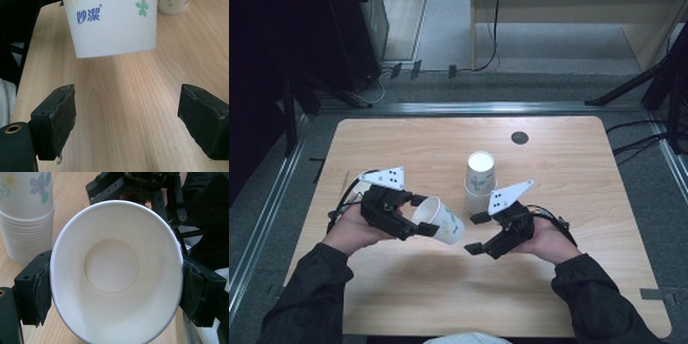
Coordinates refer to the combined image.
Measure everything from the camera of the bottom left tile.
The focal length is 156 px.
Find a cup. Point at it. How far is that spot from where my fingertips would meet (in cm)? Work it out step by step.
Where the fingertips would meet: at (108, 260), depth ≈ 11.2 cm
Cup: at (111, 265), depth ≈ 13.4 cm
Forward = object depth - fingertip depth = 13.4 - 11.2 = 2.2 cm
Right of the fingertips ≈ 0.5 cm
Down from the fingertips ≈ 0.4 cm
Total distance = √(forward² + right² + down²) = √(2.2² + 0.5² + 0.4²) = 2.3 cm
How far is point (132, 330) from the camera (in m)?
0.087
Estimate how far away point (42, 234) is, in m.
0.212
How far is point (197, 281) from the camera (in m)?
0.073
